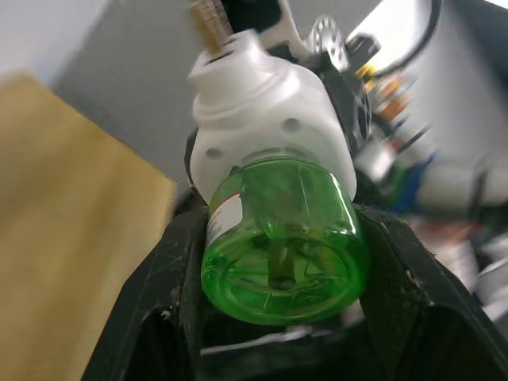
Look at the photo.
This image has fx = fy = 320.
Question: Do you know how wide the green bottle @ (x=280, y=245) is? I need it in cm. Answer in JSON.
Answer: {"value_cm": 3.9}

